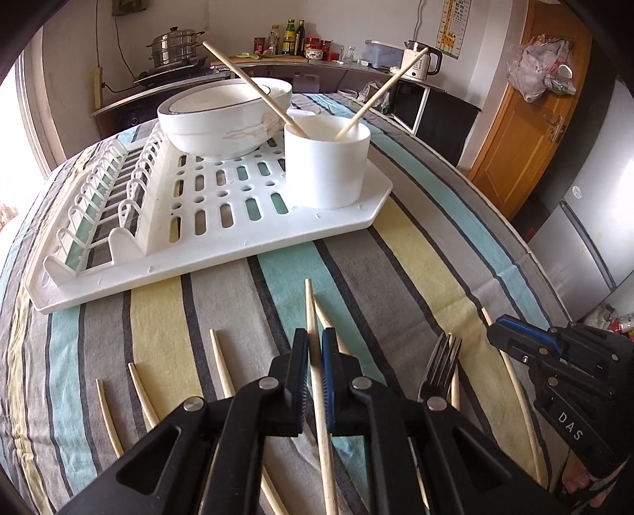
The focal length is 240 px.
What's the depth to the spot at x=295, y=322?
[1] 26.7cm
[2] 14.8cm
[3] 86.5cm
[4] 48.1cm
=> 2
What's the depth to the white utensil cup @ x=327, y=164?
[1] 16.0cm
[2] 33.1cm
[3] 7.7cm
[4] 3.7cm
=> 1
What's the depth to the white drying rack @ x=206, y=242?
[1] 32.7cm
[2] 64.4cm
[3] 16.6cm
=> 3
What's the depth to the white bowl @ x=224, y=113?
[1] 8.6cm
[2] 66.4cm
[3] 17.0cm
[4] 33.6cm
=> 3
What's the depth to the dark fork @ x=442, y=367?
[1] 2.8cm
[2] 6.2cm
[3] 13.7cm
[4] 1.3cm
=> 3
What's the depth to the spot at x=437, y=233?
[1] 21.3cm
[2] 12.3cm
=> 1
Could you work out the distance between the white utensil cup @ x=327, y=164 and the dark fork @ x=442, y=367?
[1] 167.0cm
[2] 34.8cm
[3] 76.3cm
[4] 15.9cm
=> 4
Estimate how far the wooden chopstick @ x=311, y=313 lies from the white bowl @ x=224, y=113 in the physical scene.
[1] 8.4cm
[2] 1.8cm
[3] 18.3cm
[4] 3.8cm
=> 3
